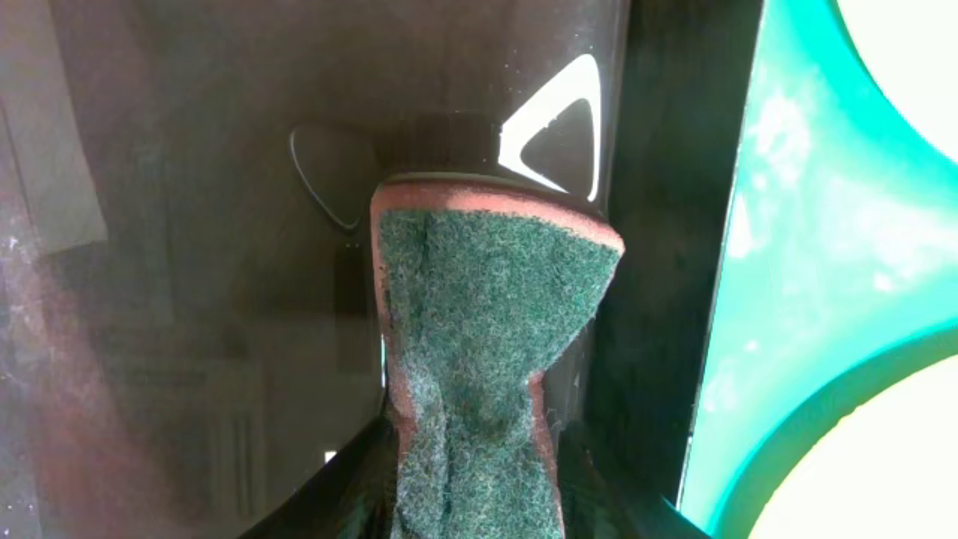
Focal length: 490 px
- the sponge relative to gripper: right by 0.3 cm, up by 3.4 cm, forward by 1.1 cm
